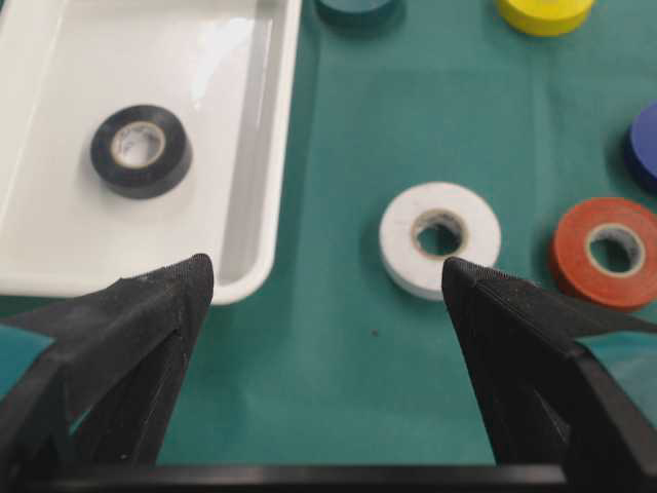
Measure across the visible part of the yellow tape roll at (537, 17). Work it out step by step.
True span ≈ 6.2 cm
Edges: (503, 17), (586, 17)
Span in pixels = 586 - 503 = 83 px
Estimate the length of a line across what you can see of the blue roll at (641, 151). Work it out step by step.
True span ≈ 5.0 cm
Edges: (641, 113), (641, 184)
Span in pixels = 184 - 113 = 71 px
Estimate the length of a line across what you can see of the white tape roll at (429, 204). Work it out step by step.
True span ≈ 7.9 cm
Edges: (387, 269), (485, 202)
Span in pixels = √((485 - 387)² + (269 - 202)²) = 119 px
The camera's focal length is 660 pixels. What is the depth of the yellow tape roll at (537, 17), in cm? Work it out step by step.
Distance = focal length × true span / span in pixels = 660 × 6.2 / 83 = 49.3 cm
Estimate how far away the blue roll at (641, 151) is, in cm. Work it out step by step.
Distance = focal length × true span / span in pixels = 660 × 5.0 / 71 = 46.5 cm
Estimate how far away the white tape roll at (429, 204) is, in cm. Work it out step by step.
Distance = focal length × true span / span in pixels = 660 × 7.9 / 119 = 43.8 cm
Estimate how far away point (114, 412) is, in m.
0.13
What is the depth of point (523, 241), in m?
0.44
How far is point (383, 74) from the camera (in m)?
0.50
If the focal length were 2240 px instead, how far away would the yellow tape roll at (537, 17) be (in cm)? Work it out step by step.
Distance = focal length × true span / span in pixels = 2240 × 6.2 / 83 = 167.3 cm
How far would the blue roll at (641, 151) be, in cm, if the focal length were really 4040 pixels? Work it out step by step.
Distance = focal length × true span / span in pixels = 4040 × 5.0 / 71 = 284.5 cm
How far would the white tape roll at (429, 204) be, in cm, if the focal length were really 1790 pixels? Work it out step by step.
Distance = focal length × true span / span in pixels = 1790 × 7.9 / 119 = 118.8 cm
